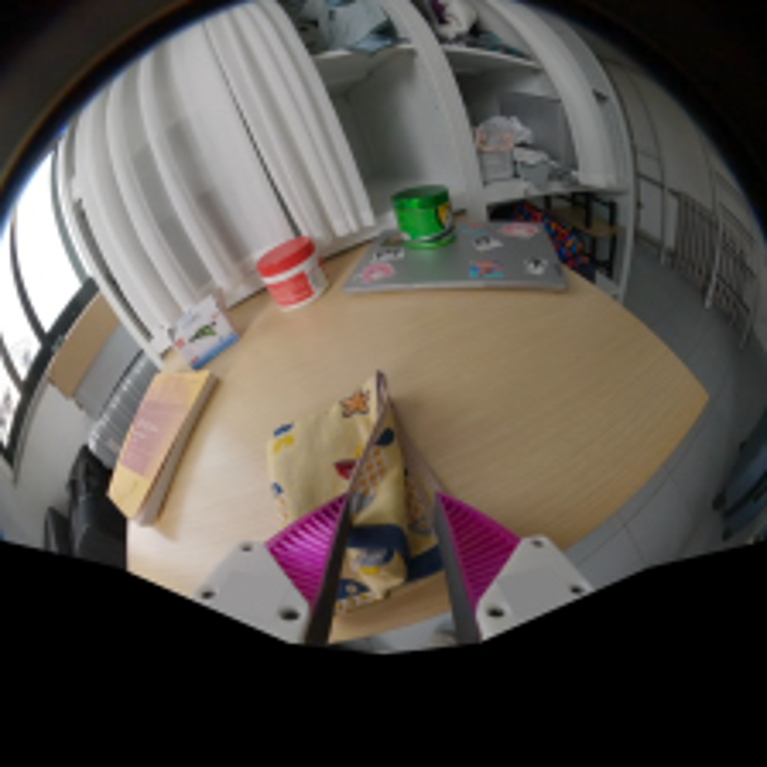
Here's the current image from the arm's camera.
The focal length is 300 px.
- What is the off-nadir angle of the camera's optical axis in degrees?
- 44 deg
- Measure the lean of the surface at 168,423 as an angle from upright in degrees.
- 89 deg
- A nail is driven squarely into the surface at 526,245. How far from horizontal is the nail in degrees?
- 89 deg
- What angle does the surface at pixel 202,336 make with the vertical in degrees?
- 8 deg
